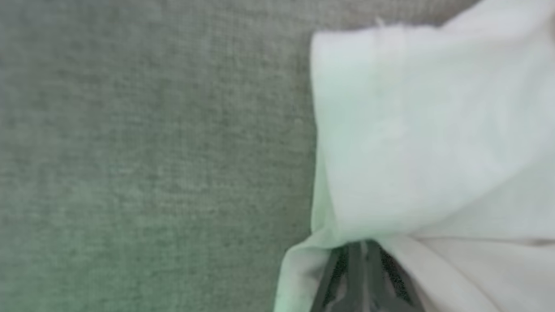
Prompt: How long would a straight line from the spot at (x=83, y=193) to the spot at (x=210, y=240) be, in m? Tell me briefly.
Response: Just about 0.025 metres.

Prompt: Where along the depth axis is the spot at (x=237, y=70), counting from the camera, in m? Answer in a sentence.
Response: It's 0.086 metres away.

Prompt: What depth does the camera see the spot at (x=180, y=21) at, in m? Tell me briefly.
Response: Depth: 0.083 metres.

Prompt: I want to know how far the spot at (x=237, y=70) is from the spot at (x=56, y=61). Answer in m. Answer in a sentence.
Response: My estimate is 0.032 metres.

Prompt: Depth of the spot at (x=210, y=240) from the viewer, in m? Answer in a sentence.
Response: I'd say 0.088 metres.

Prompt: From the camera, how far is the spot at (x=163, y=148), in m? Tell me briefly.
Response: Somewhere near 0.086 metres.

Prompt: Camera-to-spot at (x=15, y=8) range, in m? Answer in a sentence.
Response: I'd estimate 0.081 metres.

